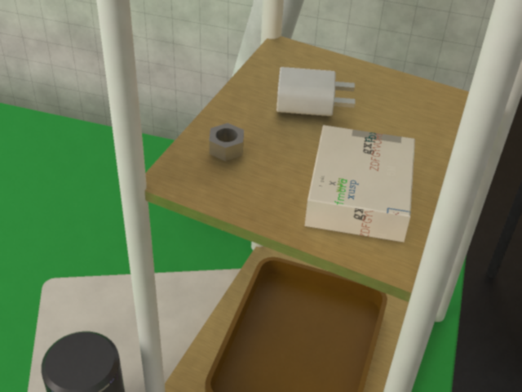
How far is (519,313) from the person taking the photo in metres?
1.958

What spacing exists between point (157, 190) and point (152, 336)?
174mm

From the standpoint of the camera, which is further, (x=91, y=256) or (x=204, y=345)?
(x=91, y=256)

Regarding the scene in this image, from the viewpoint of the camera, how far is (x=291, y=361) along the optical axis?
77.8cm

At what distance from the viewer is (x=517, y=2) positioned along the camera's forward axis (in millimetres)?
325

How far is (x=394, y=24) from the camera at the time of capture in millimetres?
1010

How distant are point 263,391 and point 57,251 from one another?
0.311 meters

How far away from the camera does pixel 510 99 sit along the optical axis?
624 millimetres

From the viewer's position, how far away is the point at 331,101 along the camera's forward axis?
59.8cm

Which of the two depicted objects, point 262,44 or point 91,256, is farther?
point 91,256

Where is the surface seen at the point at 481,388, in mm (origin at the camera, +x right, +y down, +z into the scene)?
(527, 459, 1792)

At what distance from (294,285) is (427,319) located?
0.375m

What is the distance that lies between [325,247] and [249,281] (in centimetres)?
35.5

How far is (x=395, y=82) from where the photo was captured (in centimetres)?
65.3

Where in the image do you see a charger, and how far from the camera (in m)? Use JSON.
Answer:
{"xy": [311, 91], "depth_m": 0.597}

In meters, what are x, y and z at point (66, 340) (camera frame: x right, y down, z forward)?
(-0.170, 0.126, 0.655)

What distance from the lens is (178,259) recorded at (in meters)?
0.891

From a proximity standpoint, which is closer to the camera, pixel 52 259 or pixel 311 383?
pixel 311 383
